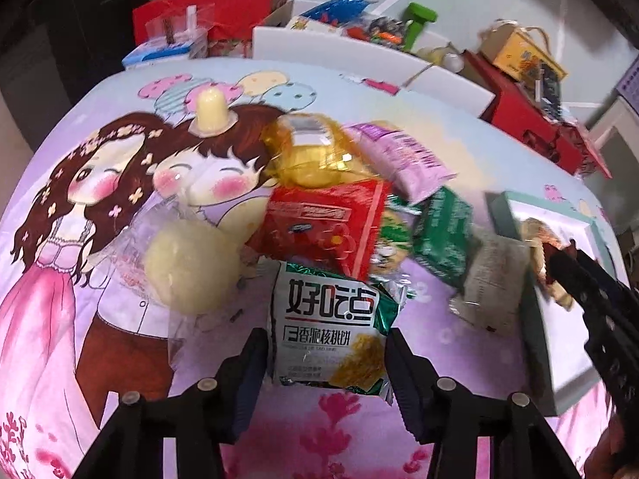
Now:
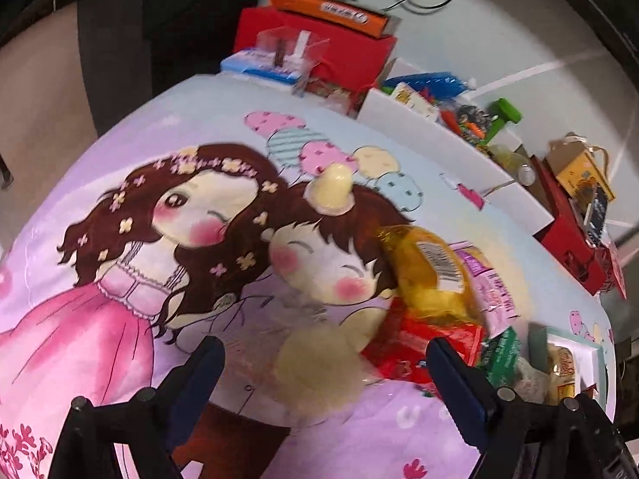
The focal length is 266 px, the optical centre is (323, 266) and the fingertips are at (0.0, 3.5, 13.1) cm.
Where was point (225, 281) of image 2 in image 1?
[121, 218]
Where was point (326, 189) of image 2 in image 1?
[201, 114]
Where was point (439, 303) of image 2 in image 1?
[306, 162]
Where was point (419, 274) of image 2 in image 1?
[285, 144]
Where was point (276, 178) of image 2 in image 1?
[161, 125]
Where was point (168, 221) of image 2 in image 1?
[78, 191]
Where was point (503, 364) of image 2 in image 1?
[445, 229]
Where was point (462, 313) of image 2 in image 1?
[339, 166]
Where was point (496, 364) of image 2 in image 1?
[433, 229]
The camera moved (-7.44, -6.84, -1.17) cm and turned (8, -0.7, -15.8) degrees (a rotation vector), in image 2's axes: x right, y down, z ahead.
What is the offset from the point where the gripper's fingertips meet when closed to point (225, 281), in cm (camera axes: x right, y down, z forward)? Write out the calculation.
In image 1: (121, 218)
Lens distortion: too large to triangulate
Depth ≈ 18.3 cm
Right of the camera ≈ -7.1 cm
Down from the camera ≈ 1.1 cm
Offset = (right, down, depth) − fingertips = (-7.1, 1.1, 18.3) − (0.0, 3.5, 13.1) = (-7.1, -2.4, 5.2) cm
Between the fingers? no
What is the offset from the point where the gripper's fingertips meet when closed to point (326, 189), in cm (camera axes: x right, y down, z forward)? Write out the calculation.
In image 1: (201, 114)
Lens distortion: too large to triangulate
Depth ≈ 23.0 cm
Right of the camera ≈ 0.2 cm
Down from the camera ≈ -6.9 cm
Offset = (right, down, depth) − fingertips = (0.2, -6.9, 23.0) − (0.0, 3.5, 13.1) = (0.2, -10.4, 9.9) cm
Between the fingers? no
